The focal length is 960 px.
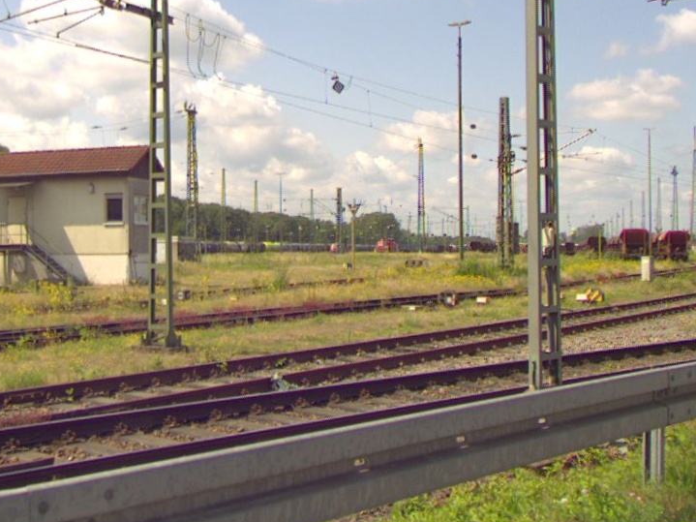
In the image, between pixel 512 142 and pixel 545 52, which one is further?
pixel 512 142

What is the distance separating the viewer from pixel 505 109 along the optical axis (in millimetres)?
51217

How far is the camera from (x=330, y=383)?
1139 cm

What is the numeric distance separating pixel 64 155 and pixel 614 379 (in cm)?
3452

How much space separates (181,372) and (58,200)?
31612mm

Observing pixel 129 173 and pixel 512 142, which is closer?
pixel 129 173

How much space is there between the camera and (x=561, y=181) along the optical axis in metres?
9.12

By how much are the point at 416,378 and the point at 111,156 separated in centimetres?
3226

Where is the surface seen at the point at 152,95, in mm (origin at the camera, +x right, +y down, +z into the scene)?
(-3320, -2735, 16099)

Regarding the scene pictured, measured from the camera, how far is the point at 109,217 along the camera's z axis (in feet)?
147

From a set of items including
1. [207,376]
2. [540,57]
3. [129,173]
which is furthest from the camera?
[129,173]

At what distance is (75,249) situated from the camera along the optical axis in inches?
1652

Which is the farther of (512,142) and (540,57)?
(512,142)

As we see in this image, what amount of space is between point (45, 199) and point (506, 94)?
2381 cm

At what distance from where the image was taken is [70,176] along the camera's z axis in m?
41.9

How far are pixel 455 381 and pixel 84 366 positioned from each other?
5.22 metres

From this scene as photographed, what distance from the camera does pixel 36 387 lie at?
39.7ft

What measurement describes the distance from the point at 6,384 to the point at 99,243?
1201 inches

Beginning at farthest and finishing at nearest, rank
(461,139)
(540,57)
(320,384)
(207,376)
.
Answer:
(461,139) → (207,376) → (320,384) → (540,57)

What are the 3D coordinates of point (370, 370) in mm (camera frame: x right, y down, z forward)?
(279, 1471, 13873)

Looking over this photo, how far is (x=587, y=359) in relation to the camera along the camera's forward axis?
612 inches

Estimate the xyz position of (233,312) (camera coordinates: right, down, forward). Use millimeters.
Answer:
(-2929, 1288, 24827)

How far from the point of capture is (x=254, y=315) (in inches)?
919
